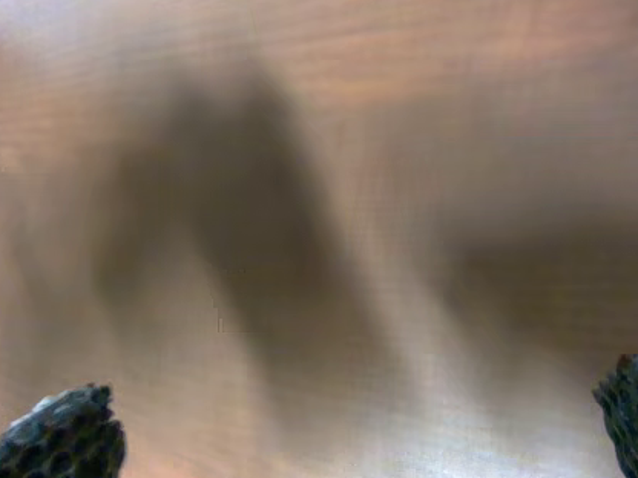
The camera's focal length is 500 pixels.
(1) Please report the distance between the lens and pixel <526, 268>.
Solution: 173 millimetres
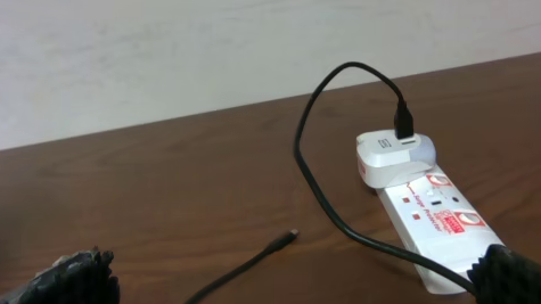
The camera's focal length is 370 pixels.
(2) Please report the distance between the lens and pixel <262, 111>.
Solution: 591 millimetres
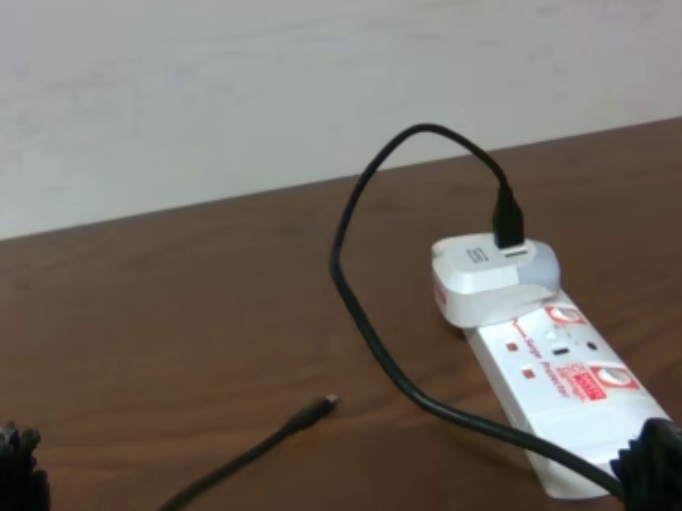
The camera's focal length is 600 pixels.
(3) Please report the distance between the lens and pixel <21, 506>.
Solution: 87 millimetres
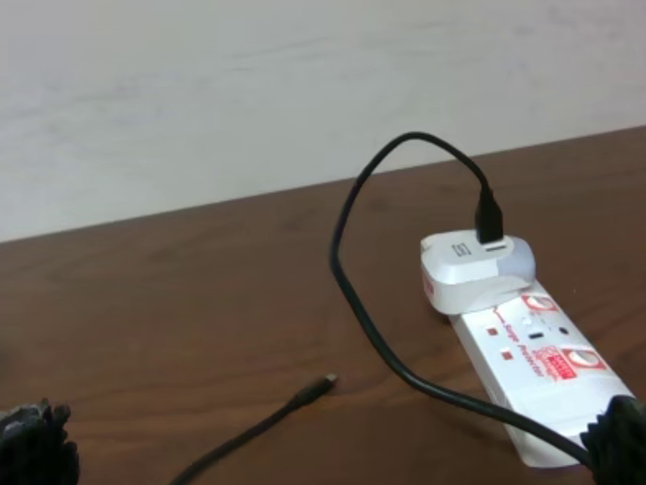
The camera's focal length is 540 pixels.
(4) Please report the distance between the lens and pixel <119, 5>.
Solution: 511 millimetres
